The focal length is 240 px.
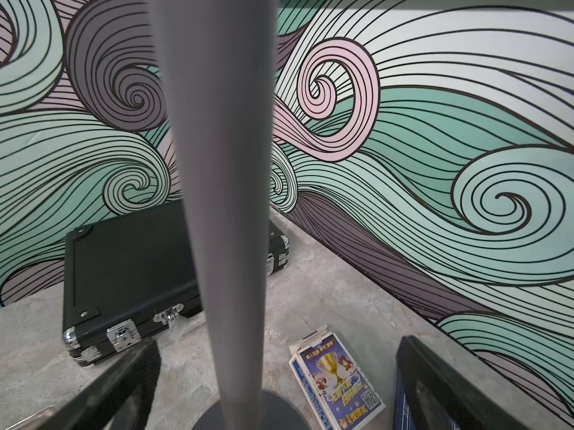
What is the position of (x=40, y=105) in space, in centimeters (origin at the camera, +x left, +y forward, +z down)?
(34.2, 31.4, -14.2)

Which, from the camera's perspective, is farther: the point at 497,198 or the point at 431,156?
the point at 431,156

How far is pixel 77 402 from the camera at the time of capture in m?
0.06

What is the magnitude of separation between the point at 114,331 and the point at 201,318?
10.4 centimetres

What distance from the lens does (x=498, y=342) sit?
33.8 centimetres

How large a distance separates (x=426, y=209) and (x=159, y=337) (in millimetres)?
407

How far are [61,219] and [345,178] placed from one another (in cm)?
48.7

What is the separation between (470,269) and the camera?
338mm

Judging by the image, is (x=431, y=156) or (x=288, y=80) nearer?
(x=431, y=156)

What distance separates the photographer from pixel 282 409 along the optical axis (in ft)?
0.89

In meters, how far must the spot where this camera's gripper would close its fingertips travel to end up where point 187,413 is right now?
0.25

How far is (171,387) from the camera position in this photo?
27.9cm

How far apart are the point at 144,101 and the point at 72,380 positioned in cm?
38.7

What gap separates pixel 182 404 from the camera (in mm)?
267

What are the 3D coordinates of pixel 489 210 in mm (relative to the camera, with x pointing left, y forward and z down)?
(-243, 306, -5)

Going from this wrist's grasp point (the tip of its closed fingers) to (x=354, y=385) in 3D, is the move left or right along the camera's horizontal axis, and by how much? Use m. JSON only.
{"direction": "right", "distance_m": 0.082}

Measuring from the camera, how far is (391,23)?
316 millimetres

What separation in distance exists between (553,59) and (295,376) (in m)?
0.40

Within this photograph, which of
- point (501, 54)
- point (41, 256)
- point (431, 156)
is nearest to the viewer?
point (501, 54)

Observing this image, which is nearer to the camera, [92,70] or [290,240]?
[92,70]

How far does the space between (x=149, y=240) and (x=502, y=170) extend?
474 millimetres

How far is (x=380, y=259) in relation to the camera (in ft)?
1.42

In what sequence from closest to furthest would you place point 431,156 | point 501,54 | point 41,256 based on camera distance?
point 501,54, point 431,156, point 41,256

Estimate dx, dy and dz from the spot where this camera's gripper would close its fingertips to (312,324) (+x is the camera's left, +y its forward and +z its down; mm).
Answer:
(-42, 261, 99)

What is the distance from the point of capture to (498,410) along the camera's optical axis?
0.07 metres

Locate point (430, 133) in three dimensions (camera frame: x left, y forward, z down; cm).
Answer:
(-18.6, 32.5, -10.0)

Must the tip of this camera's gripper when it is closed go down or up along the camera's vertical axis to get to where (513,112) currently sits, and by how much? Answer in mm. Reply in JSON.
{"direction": "up", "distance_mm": 150}
